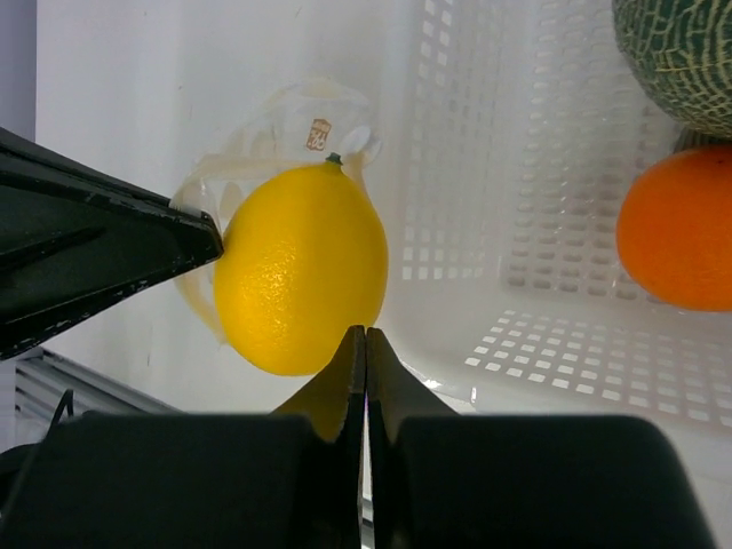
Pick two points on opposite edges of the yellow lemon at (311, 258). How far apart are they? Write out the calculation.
True size ≈ 7.2 cm
Opposite edges: (225, 334), (372, 206)
Size in the image = √((372 − 225)² + (334 − 206)²) = 195 px
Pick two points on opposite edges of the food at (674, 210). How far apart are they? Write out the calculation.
True size ≈ 6.7 cm
Opposite edges: (674, 156), (674, 304)
Size in the image = 304 − 156 = 148 px
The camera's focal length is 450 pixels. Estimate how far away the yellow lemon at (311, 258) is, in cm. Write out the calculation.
Distance = focal length × true size ÷ size in the image = 450 × 7.2 ÷ 195 = 16.6 cm
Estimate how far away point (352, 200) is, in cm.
16.1
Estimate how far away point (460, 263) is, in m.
0.274
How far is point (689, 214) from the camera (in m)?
0.181
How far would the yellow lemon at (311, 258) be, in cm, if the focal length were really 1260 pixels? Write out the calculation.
Distance = focal length × true size ÷ size in the image = 1260 × 7.2 ÷ 195 = 46.5 cm
